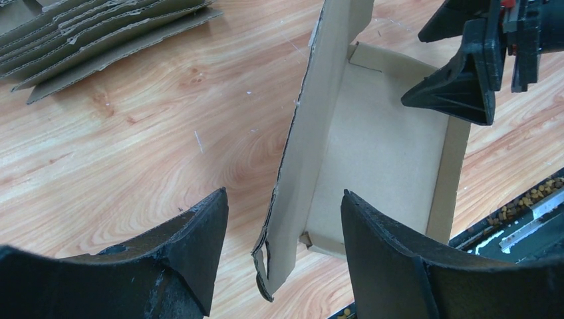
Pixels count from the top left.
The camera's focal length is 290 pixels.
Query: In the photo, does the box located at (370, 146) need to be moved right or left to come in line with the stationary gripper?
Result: Left
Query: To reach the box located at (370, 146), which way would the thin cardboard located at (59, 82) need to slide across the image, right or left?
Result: Right
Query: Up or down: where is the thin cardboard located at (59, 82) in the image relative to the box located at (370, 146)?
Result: Up
